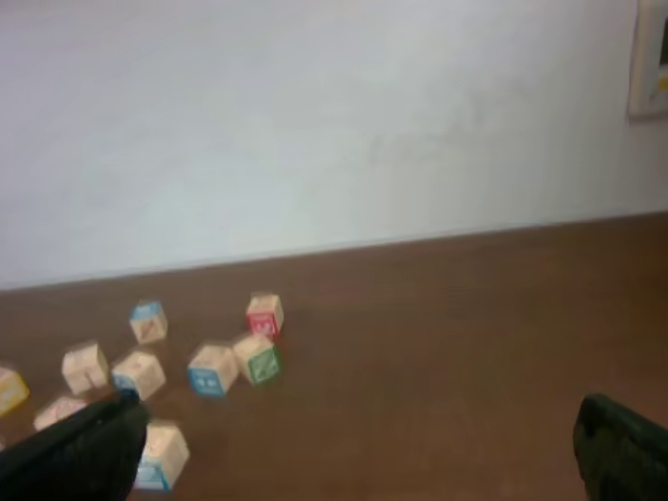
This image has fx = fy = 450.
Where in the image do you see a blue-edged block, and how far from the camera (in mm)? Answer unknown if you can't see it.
(162, 452), 328 millimeters
